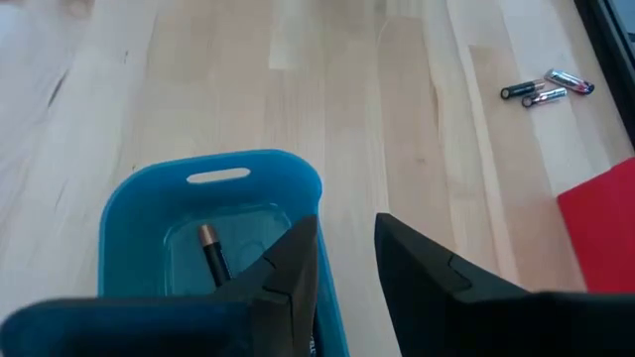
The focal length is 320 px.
Q1. Across the image, toward the small blue rounded plastic tray @ (153, 266), which way does the small battery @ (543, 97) need to go? Left or right?
A1. Left

Q2. The small blue rounded plastic tray @ (153, 266) is fixed. To meet it, should the small battery go farther from the camera or closer to the camera? Reply with one of those two words.
A2. Closer

Q3. Which vertical image direction should the gripper follow to line up with the small battery?
A3. Up

Q4. Which way, up or down in the image, would the small blue rounded plastic tray @ (153, 266) have to slide to end up at the small battery?
A4. Up

